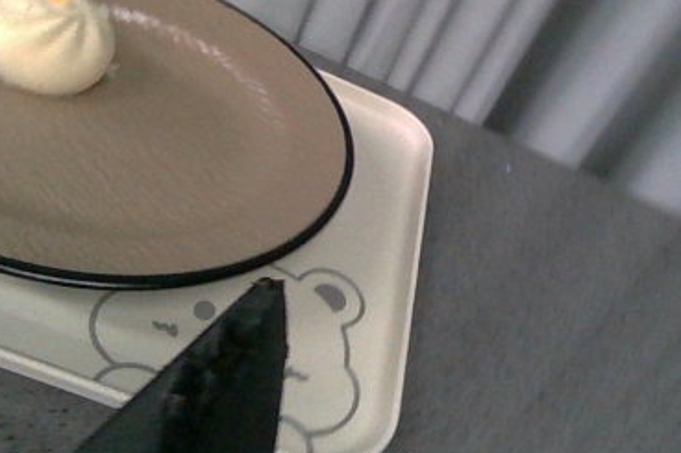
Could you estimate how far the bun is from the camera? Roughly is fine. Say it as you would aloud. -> Three hundred seventeen millimetres
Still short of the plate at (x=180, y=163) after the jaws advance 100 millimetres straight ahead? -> Yep
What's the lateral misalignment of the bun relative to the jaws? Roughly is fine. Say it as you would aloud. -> Left by one hundred seventy-one millimetres
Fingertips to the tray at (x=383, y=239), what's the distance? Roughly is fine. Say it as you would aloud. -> Three hundred seven millimetres
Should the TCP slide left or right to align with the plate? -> Left
